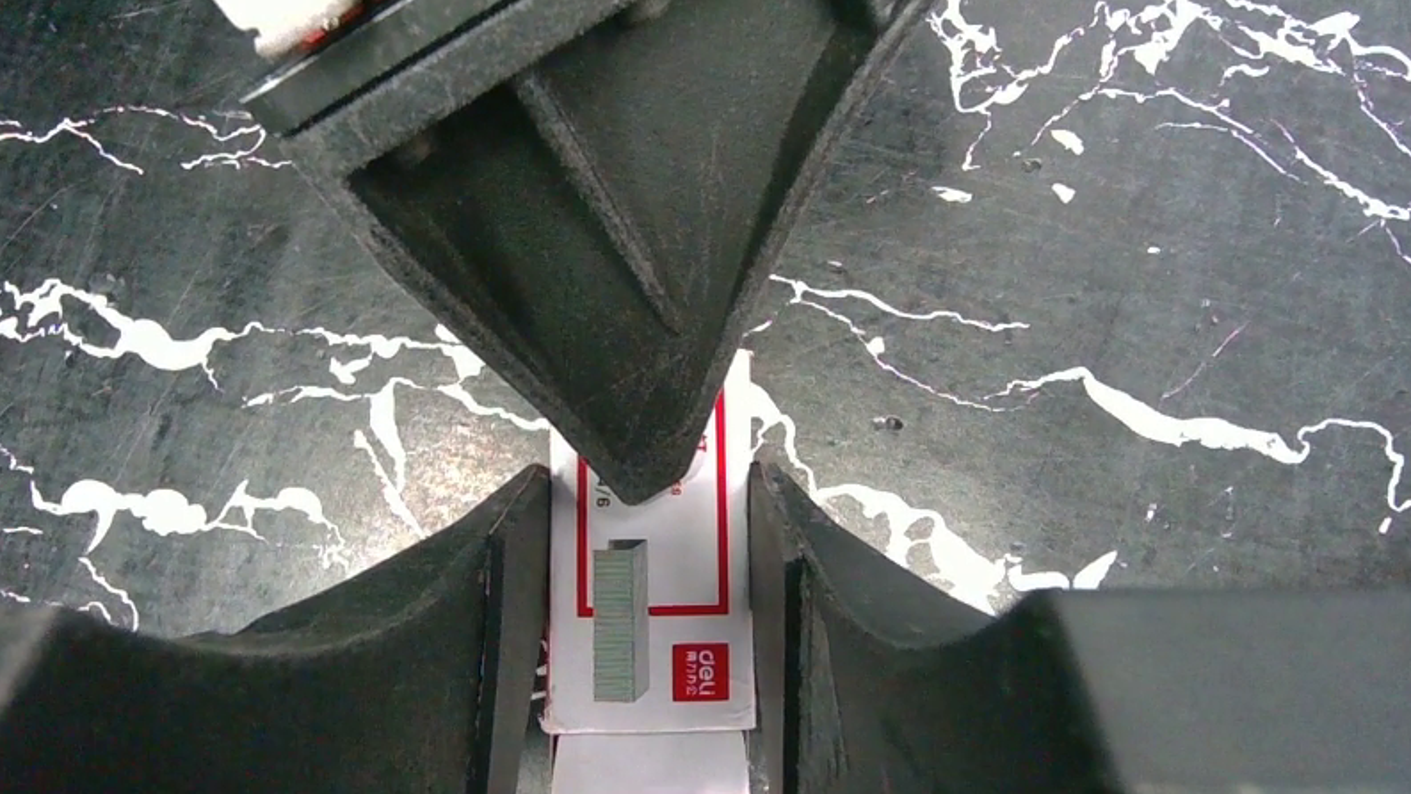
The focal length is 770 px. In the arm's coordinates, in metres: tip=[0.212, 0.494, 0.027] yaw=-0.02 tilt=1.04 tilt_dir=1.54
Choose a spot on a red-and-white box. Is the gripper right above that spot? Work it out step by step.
Red-and-white box: pixel (616, 771)
Spot straight below the gripper: (647, 480)
Offset right in the picture ~ -0.006 m
Offset up in the picture ~ -0.054 m
Picture right, in the arm's axes = (cos(yaw), sin(yaw)) = (cos(-0.02), sin(-0.02)) = (1.000, -0.020)
Picture up, in the arm's axes = (-sin(yaw), cos(yaw)) = (0.020, 1.000)
Move = offset right * picture right + offset up * picture up = -0.006 * (1.000, -0.020) + (-0.054) * (0.020, 1.000) = (-0.007, -0.054) m
Goal = tip + move = (0.212, 0.494) + (-0.007, -0.054) = (0.205, 0.440) m
Length of the move = sqrt((-0.007)**2 + (-0.054)**2) = 0.054 m
Lined up (within 0.02 m)? 0.054 >= 0.02, so no
